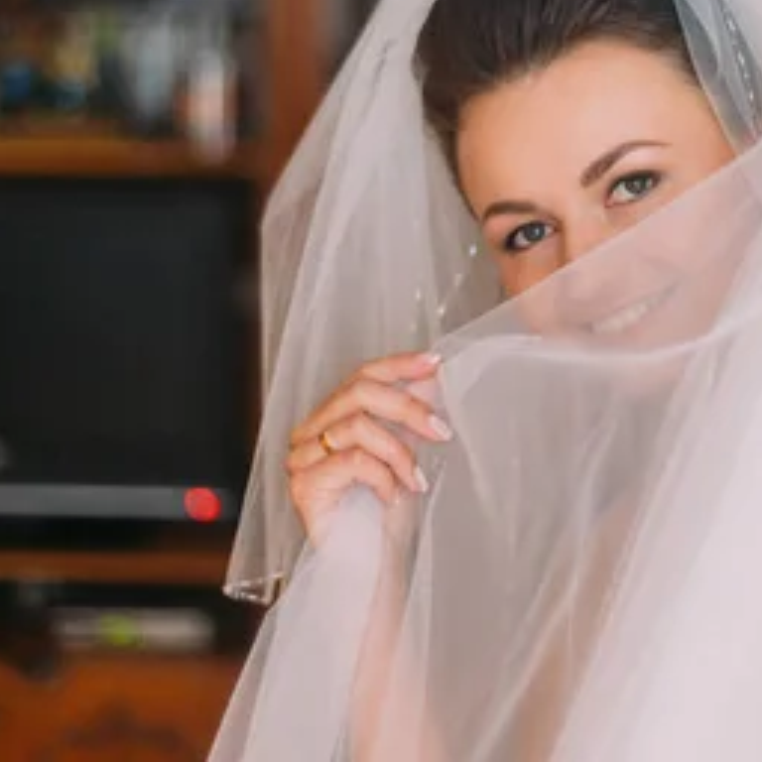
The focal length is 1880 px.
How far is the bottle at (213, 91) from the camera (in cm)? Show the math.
Edge pixels: (212, 18), (209, 161)
True size ≈ 19.2 cm
Apparent size = √((212 − 209)² + (161 − 18)²) = 143 px
Distance from the camera = focal length × true size / apparent size = 1880 × 19.2 / 143 = 252.4 cm
